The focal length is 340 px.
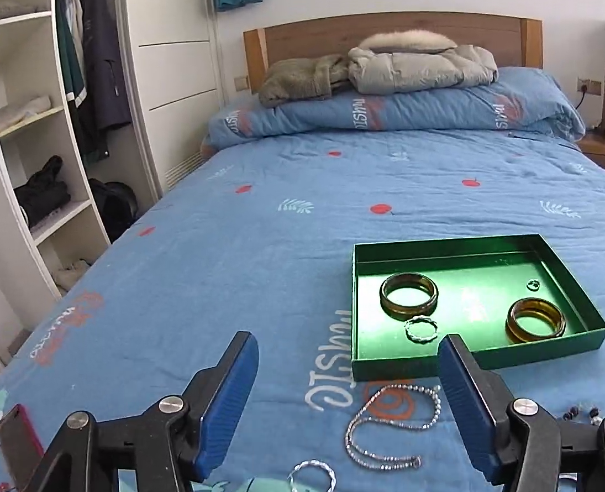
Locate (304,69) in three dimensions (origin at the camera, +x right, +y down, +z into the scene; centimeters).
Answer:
(-1.1, -71.2, 125.4)

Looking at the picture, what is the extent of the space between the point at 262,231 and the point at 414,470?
0.504 meters

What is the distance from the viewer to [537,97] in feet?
3.310

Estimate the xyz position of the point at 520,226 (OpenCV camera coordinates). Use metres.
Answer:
(0.398, -0.037, 0.534)

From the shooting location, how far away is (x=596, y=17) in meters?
0.991

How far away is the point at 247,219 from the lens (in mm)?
716

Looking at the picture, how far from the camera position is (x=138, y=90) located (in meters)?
1.219

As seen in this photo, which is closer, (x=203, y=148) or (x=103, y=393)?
(x=103, y=393)

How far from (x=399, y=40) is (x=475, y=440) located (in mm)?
1477

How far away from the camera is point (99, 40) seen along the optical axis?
3.248 feet

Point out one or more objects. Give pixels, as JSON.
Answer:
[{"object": "red-edged phone", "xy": [17, 440]}, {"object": "twisted silver ring", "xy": [421, 328]}, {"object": "silver chain", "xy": [391, 419]}, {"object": "small ring", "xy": [533, 284]}, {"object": "brown bangle", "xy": [409, 295]}, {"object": "green tray", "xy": [484, 359]}]

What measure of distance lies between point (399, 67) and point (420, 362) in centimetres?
115.8

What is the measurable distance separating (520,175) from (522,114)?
0.528 metres

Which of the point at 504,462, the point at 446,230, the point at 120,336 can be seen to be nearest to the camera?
the point at 504,462

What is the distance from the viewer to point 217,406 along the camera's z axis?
8.3 centimetres

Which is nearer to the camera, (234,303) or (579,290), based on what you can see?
(579,290)

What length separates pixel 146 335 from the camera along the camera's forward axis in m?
0.452

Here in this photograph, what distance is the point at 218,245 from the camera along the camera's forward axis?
2.102 feet
